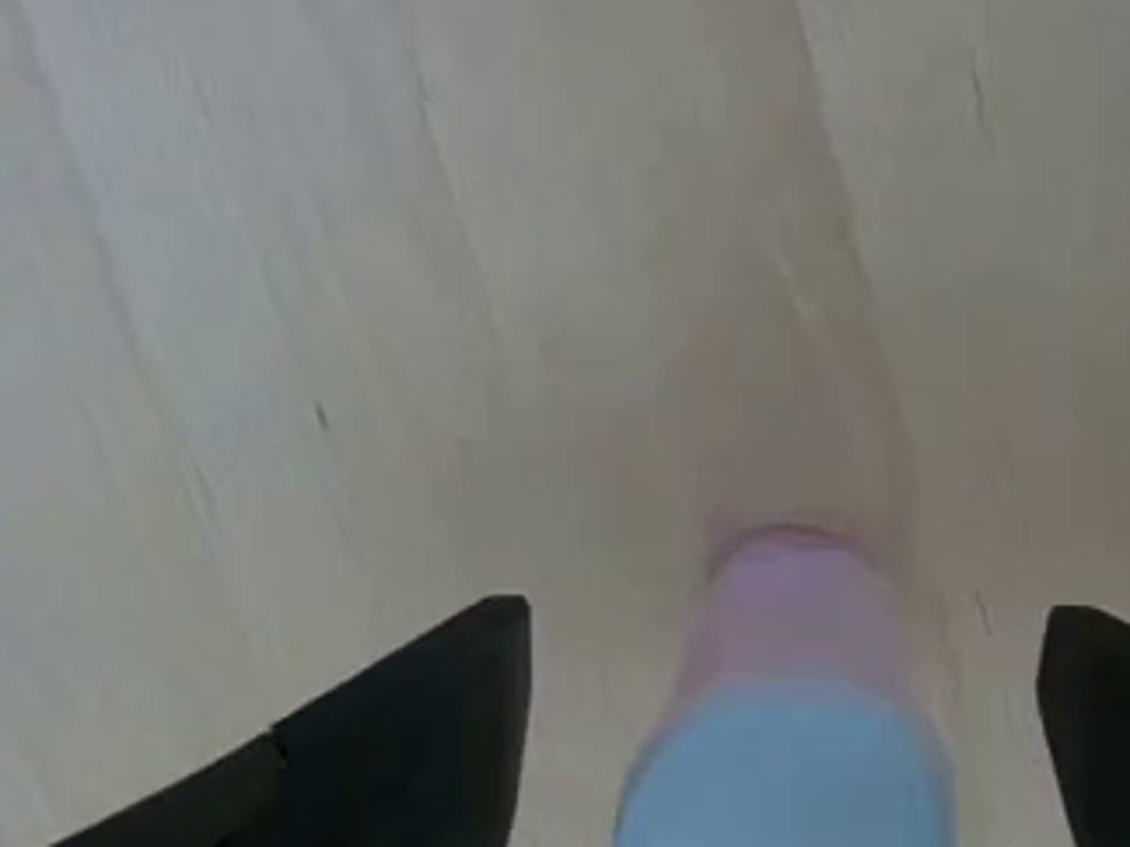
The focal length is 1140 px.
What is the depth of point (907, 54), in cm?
13.3
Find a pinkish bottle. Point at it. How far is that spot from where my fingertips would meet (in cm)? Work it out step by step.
Where the fingertips would meet: pixel (793, 660), depth ≈ 11.0 cm
Pinkish bottle: pixel (781, 785), depth ≈ 8.5 cm
Ahead = object depth - fingertip depth = 8.5 - 11.0 = -2.5 cm
Right of the fingertips ≈ -0.3 cm
Down from the fingertips ≈ 0.5 cm
Straight-line distance = √(ahead² + right² + down²) = √((-2.5)² + (-0.3)² + 0.5²) = 2.6 cm
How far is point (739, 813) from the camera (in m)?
0.086
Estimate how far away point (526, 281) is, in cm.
14.2
